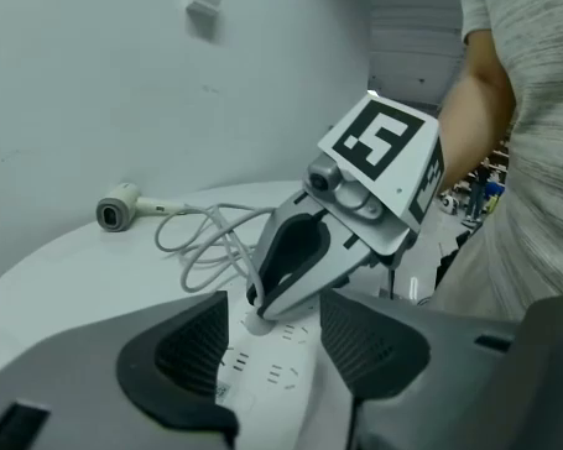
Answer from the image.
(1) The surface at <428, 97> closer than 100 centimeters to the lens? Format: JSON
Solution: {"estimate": false}
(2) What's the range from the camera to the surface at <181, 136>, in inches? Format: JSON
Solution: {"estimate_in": 17.4}
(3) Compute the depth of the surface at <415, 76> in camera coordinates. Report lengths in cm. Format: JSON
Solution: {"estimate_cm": 275.8}
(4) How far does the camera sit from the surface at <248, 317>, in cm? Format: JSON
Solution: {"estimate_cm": 17.8}
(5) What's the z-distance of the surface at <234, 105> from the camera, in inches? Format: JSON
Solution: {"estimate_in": 21.2}
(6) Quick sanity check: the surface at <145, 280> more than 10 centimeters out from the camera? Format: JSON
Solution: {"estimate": true}
